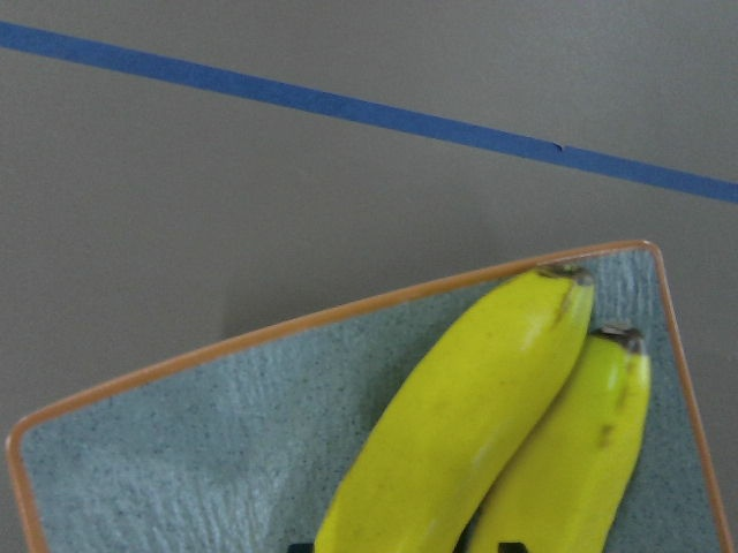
Operator: What's the depth of point (454, 298) in this frame, in cm?
Robot: 17.7
Operator: Which sits in front relative to the camera, point (204, 531) or point (315, 298)?
Robot: point (204, 531)
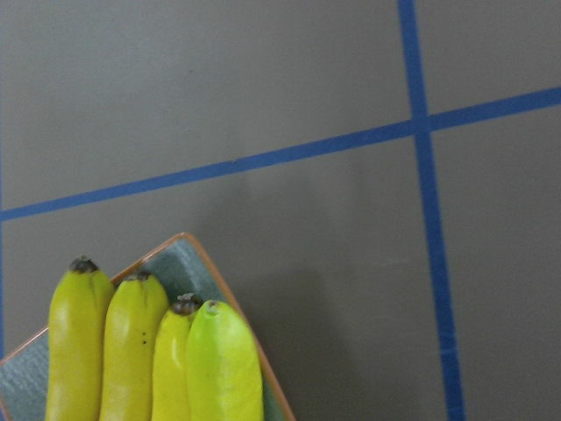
Operator: What's the depth of point (462, 91) in this frame, in cm?
Robot: 26.4
Operator: Which sits in front relative to the camera, point (452, 357) or point (82, 114)?
Robot: point (452, 357)
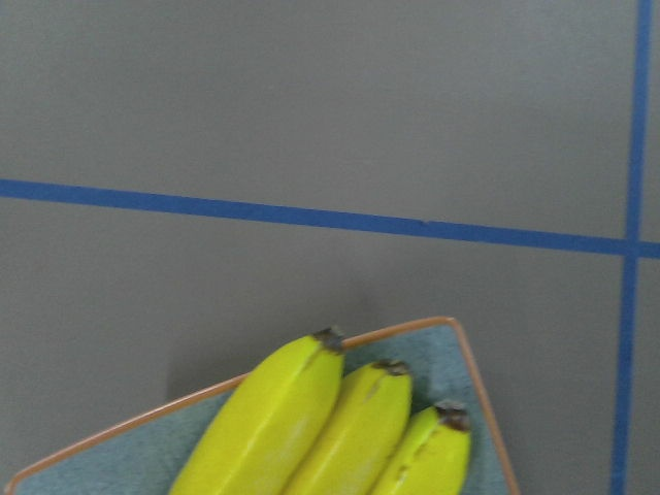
Operator: What's the depth of point (393, 469) in this frame, in cm?
Robot: 20.3
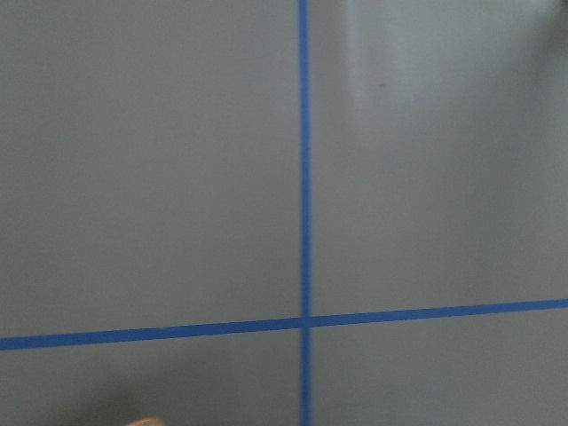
Operator: What's the depth of point (500, 390) in this frame, in cm?
Robot: 45.3
